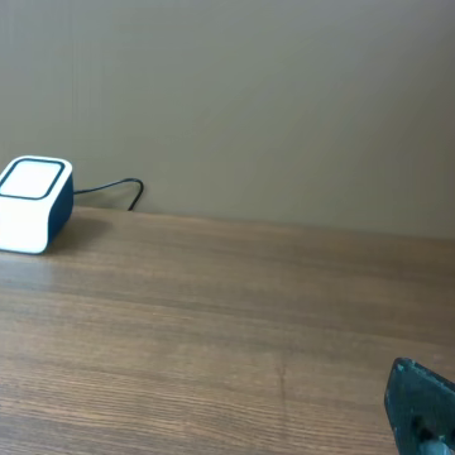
[request] Relative to the white barcode scanner at [25, 204], does the gripper go away from or toward it when sliding slightly right in the camera's view?
[reply] away from
[request] Suppose the white barcode scanner at [25, 204] gets bumped leftward in the photo. Does that move it toward the centre?
[reply] no
